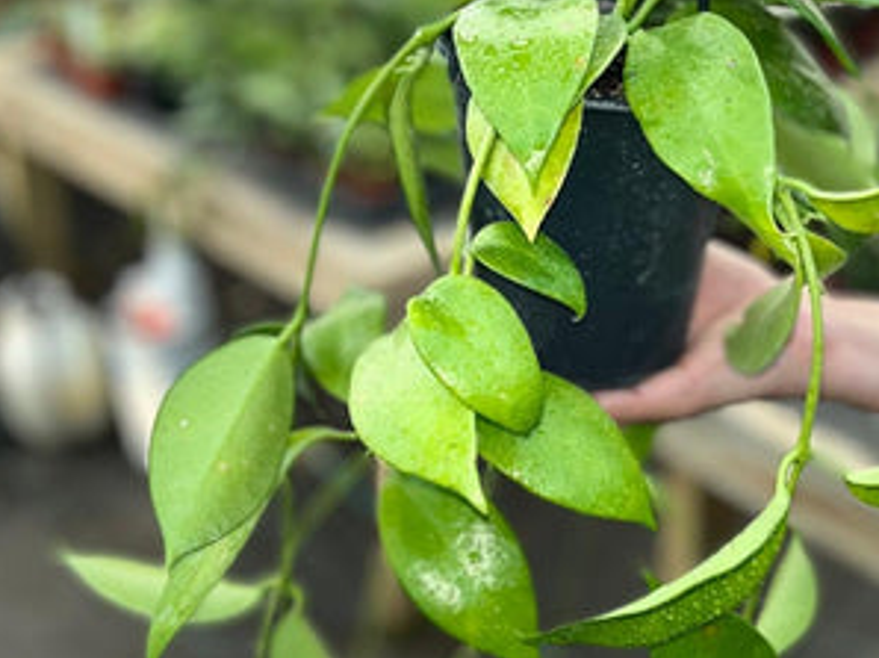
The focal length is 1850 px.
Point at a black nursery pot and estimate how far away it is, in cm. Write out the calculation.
Location: (615, 255)
Endpoints: (612, 98), (615, 388)
Size in pixels = √((615 − 612)² + (388 − 98)²) = 290 px
True size ≈ 11.7 cm
Depth = focal length × true size / size in pixels = 1850 × 11.7 / 290 = 74.6 cm
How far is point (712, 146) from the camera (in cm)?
62.4
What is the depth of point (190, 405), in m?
0.674
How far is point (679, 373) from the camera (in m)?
0.823
